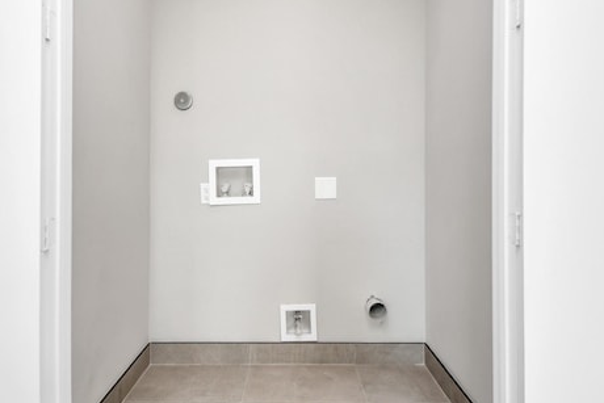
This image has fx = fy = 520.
1. What is the longest measurement of the gray tile square located at 191,383, in m?
0.58
2. From this vantage point, how far off is the gray tile square located at 191,383, in m?
2.70
